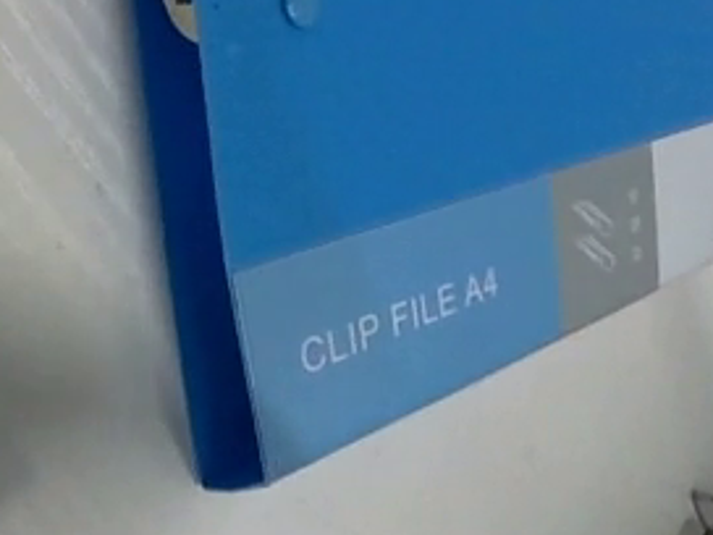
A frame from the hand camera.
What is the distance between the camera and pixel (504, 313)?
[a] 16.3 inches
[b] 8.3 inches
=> [b]
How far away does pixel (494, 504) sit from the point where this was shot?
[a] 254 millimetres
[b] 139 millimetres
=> [a]
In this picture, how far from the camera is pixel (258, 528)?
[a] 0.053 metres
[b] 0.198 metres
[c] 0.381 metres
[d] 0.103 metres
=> [b]
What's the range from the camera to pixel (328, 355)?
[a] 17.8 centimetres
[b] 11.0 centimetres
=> [a]
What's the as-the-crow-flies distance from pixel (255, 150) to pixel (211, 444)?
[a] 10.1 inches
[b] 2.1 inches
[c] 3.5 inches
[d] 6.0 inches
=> [b]
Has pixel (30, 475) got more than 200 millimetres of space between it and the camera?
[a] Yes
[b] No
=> [b]
